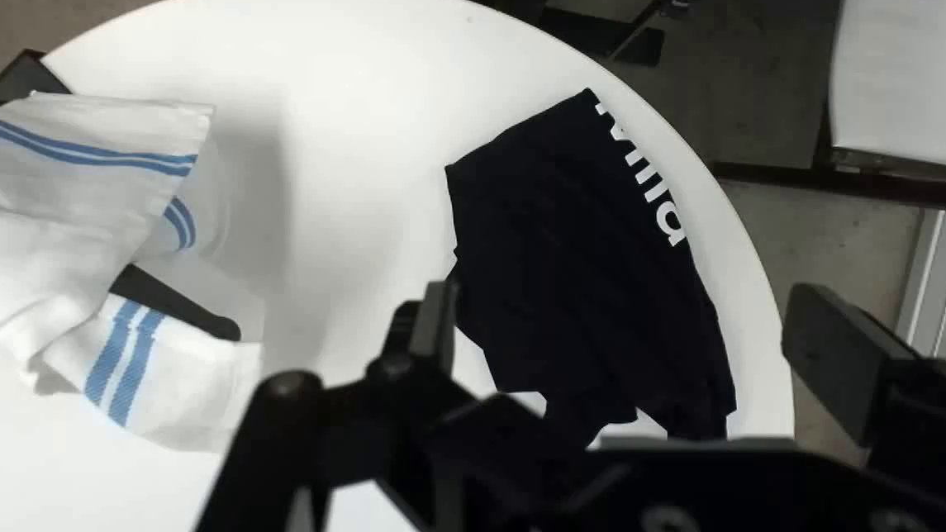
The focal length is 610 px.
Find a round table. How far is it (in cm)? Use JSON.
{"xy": [345, 45], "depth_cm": 56.1}
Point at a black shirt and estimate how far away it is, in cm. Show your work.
Position in the image: (568, 268)
Edges: (516, 124), (624, 422)
Size in pixels = sqrt((624 - 516)^2 + (422 - 124)^2) = 317 px
True size: about 30.9 cm
Distance from the camera = focal length * true size / size in pixels = 610 * 30.9 / 317 = 59.5 cm
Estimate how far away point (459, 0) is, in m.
0.565
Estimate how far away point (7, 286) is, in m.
0.314
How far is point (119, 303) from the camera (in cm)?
34.0
